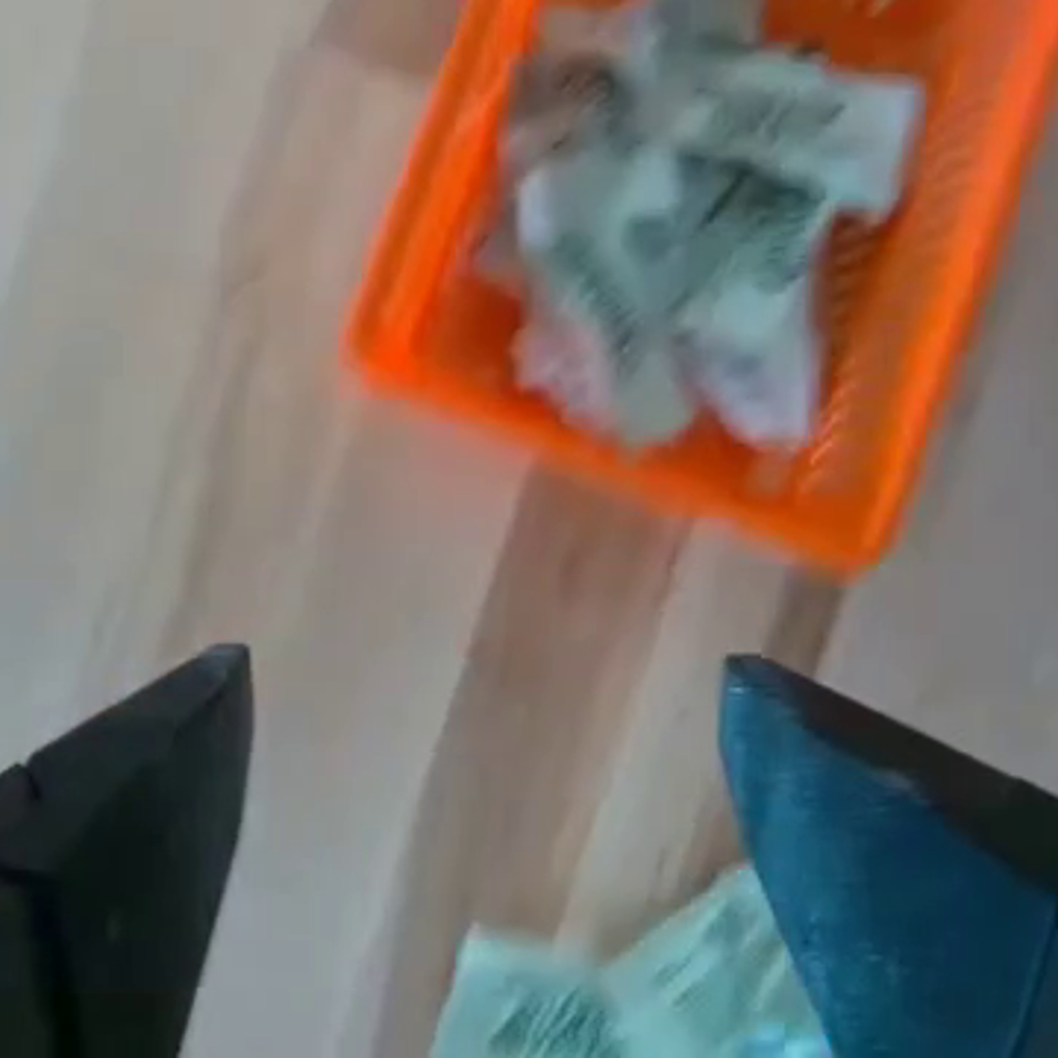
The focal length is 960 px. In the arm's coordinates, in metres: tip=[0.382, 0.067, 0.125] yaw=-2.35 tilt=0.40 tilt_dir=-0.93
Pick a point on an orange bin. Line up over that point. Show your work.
Orange bin: pixel (815, 501)
Where the gripper would land: (427, 642)
Gap right in the picture ~ 0.082 m
Gap up in the picture ~ 0.033 m
Picture right, in the arm's axes = (cos(yaw), sin(yaw)) = (cos(-2.35), sin(-2.35)) = (-0.703, -0.711)
Picture up, in the arm's axes = (-sin(yaw), cos(yaw)) = (0.711, -0.703)
Move = gap right * picture right + gap up * picture up = 0.082 * (-0.703, -0.711) + 0.033 * (0.711, -0.703) = (-0.034, -0.082) m
Target = tip + move = (0.382, 0.067) + (-0.034, -0.082) = (0.348, -0.015) m
Distance to move = sqrt((-0.034)**2 + (-0.082)**2) = 0.089 m
Lined up before the move (within 0.02 m)? 0.089 >= 0.02, so no
